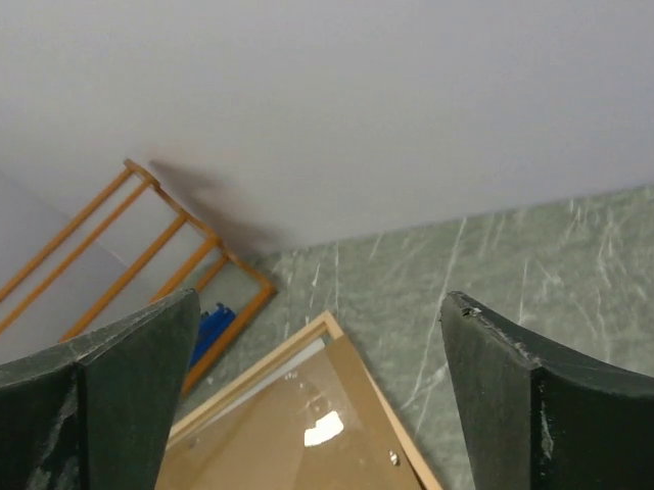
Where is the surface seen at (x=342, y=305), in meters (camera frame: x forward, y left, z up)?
(0.753, -0.027, -0.103)

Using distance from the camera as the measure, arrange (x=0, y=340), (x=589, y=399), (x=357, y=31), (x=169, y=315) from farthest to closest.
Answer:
(x=0, y=340)
(x=357, y=31)
(x=169, y=315)
(x=589, y=399)

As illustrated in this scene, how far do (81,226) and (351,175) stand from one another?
476 millimetres

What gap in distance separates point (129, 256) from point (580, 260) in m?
0.924

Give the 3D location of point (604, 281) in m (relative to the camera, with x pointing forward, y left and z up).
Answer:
(0.574, -0.367, -0.048)

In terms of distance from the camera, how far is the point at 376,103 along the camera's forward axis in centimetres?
60.0

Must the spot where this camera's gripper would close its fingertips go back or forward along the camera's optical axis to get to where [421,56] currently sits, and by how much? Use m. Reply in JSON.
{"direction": "forward", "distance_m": 0.385}

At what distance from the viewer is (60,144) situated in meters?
0.777

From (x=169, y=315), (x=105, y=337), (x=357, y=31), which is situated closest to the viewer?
(x=105, y=337)

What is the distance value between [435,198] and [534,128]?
0.189 meters

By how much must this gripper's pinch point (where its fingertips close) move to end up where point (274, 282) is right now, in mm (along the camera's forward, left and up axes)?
(717, 99, -54)

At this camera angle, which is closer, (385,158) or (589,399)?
(589,399)

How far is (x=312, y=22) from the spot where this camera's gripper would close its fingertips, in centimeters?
47.0

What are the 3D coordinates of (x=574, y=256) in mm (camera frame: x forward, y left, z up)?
(613, -349, -16)

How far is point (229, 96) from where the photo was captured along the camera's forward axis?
63.2cm

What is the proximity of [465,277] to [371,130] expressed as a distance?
0.264m

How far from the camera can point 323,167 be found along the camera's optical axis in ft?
2.334

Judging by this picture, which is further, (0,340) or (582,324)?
(0,340)

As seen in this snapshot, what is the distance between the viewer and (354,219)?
80.2 cm

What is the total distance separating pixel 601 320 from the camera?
0.548m

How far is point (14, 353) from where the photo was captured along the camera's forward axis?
833mm

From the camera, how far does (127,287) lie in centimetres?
91.5

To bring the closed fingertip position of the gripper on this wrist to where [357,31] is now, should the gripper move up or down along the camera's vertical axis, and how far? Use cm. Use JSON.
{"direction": "up", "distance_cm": 27.3}

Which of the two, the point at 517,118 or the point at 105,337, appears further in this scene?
the point at 517,118

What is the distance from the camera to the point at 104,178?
829 millimetres

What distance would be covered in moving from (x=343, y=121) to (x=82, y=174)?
524mm

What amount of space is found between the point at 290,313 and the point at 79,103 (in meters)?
0.482
